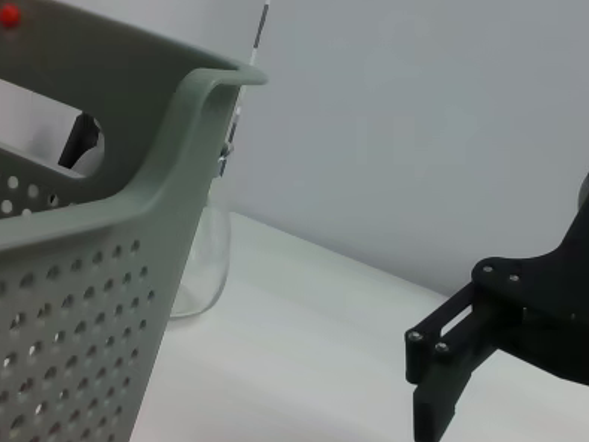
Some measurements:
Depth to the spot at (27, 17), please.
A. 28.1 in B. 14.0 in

B

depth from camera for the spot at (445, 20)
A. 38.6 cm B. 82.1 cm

B

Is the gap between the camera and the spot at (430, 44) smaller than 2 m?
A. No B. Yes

B

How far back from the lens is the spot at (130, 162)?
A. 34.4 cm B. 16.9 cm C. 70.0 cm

A

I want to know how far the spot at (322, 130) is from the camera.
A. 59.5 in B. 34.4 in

B

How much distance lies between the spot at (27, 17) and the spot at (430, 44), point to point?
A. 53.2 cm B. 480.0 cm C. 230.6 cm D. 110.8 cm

A

